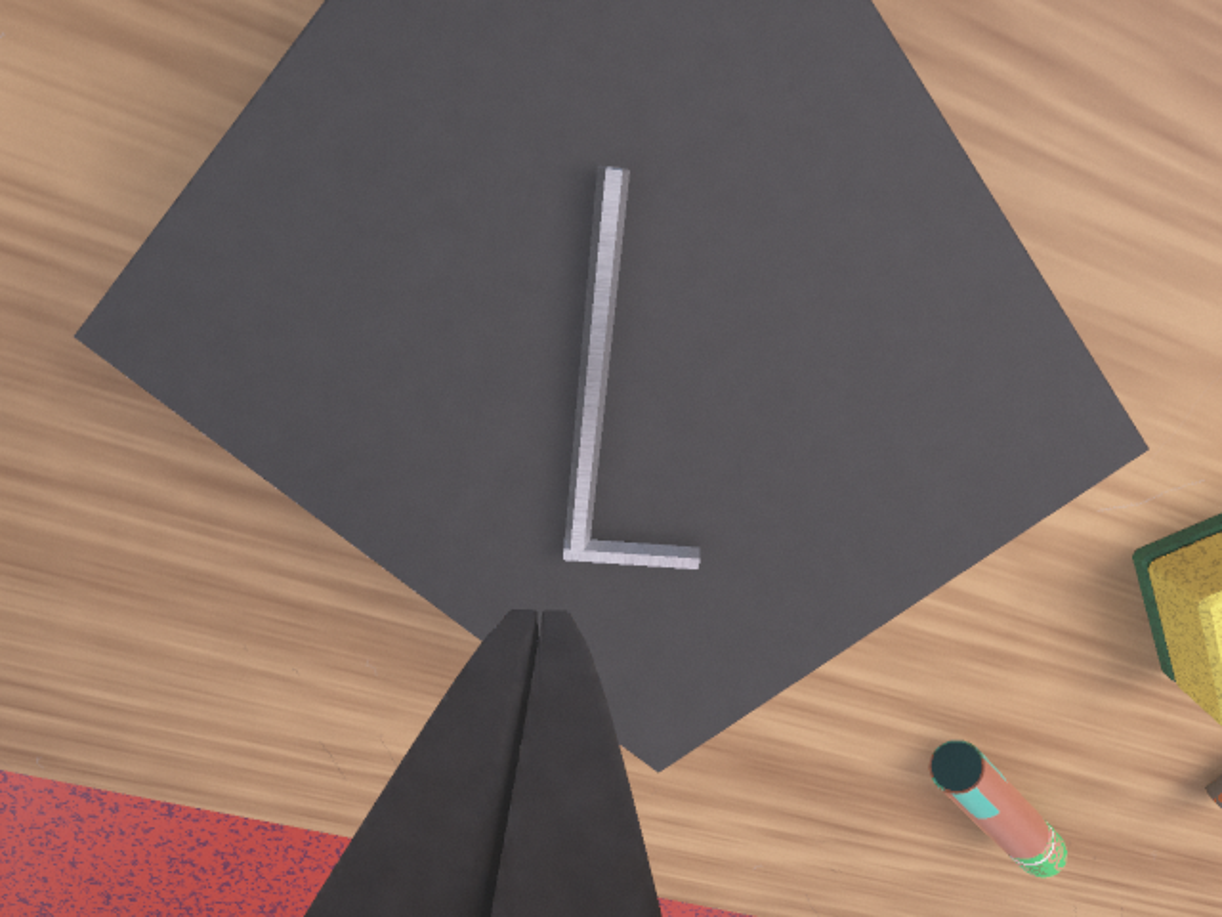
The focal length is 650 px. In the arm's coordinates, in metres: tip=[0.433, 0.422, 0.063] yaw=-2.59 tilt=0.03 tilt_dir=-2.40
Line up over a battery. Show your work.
Battery: pixel (997, 809)
Going straight down, the gripper lands at: (553, 496)
Gap right in the picture ≈ 0.162 m
Gap up in the picture ≈ -0.145 m
Picture right, in the arm's axes = (cos(yaw), sin(yaw)) = (cos(-2.59), sin(-2.59)) = (-0.852, -0.524)
Picture up, in the arm's axes = (-sin(yaw), cos(yaw)) = (0.524, -0.852)
Move = gap right × picture right + gap up × picture up = 0.162 × (-0.852, -0.524) + (-0.145) × (0.524, -0.852) = (-0.214, 0.039) m
Goal = tip + move = (0.433, 0.422) + (-0.214, 0.039) = (0.219, 0.461) m
Length of the move = √((-0.214)² + 0.039²) = 0.218 m
Lined up before moving (within 0.02 m)? 0.218 ≥ 0.02, so no
